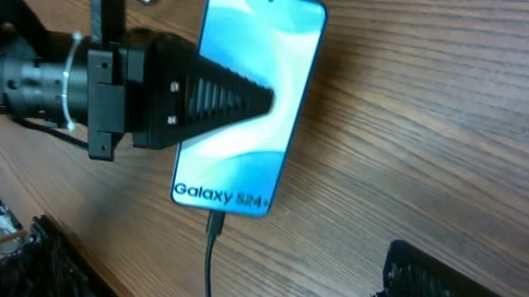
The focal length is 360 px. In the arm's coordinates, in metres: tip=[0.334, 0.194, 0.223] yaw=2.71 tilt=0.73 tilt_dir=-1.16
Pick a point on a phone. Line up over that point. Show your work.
Phone: pixel (265, 24)
Spot straight below the gripper: (387, 178)
Gap right in the image ≈ -0.050 m
Gap up in the image ≈ 0.103 m
Image right, in the arm's axes = (cos(yaw), sin(yaw)) = (cos(2.71), sin(2.71)) = (-0.908, 0.418)
Image up, in the arm's axes = (-sin(yaw), cos(yaw)) = (-0.418, -0.908)
Move = gap right × image right + gap up × image up = -0.050 × (-0.908, 0.418) + 0.103 × (-0.418, -0.908) = (0.002, -0.114) m
New position = tip + move = (0.334, 0.194) + (0.002, -0.114) = (0.336, 0.080) m
Length of the move = √(0.002² + (-0.114)²) = 0.114 m
Lined up to begin with (within 0.02 m)? 0.114 ≥ 0.02, so no
